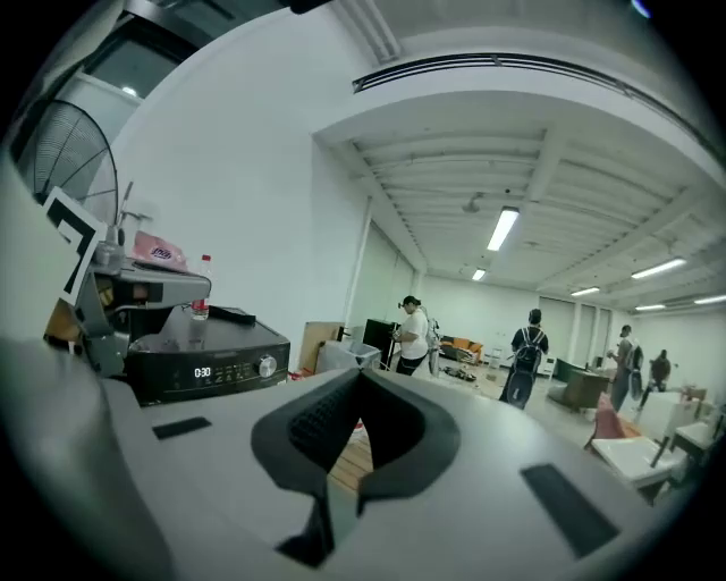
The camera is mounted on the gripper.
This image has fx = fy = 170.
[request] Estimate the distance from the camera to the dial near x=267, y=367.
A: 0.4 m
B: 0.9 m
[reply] A: 0.4 m
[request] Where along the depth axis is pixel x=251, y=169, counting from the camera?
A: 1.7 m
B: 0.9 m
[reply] B: 0.9 m
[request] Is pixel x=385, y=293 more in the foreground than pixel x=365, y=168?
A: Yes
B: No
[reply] B: No
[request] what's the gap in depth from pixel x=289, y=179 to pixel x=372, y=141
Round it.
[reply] 0.3 m
